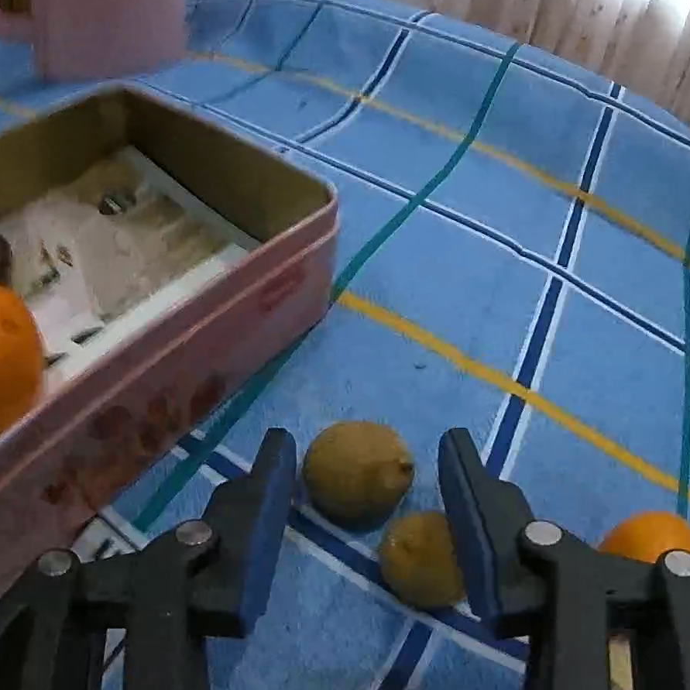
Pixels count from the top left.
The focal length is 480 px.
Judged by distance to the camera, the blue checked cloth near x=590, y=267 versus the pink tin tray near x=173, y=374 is farther.
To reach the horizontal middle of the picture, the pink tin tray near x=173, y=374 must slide right.
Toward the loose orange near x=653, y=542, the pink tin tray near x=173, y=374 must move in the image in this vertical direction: down.
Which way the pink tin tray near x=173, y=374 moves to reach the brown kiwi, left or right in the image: right.
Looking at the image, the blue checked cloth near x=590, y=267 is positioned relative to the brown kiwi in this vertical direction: up.
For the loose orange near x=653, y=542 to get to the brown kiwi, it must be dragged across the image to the left.
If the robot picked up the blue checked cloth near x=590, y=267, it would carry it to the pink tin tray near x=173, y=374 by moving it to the left in the frame.
